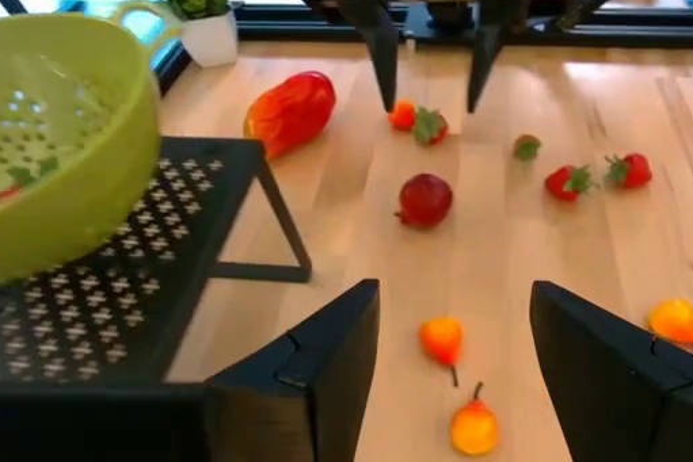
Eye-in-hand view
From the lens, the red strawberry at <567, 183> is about 0.407m away.
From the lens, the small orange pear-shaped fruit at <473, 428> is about 0.278m away.
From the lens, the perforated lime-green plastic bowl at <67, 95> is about 0.239m away.
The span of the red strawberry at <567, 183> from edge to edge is 0.039m.
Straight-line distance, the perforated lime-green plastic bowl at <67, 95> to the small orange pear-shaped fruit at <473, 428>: 0.308m.
